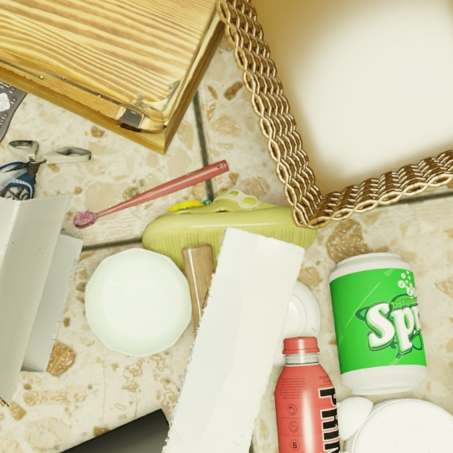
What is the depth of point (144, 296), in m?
0.811
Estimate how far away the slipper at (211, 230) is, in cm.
83.8
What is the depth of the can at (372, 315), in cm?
81.4
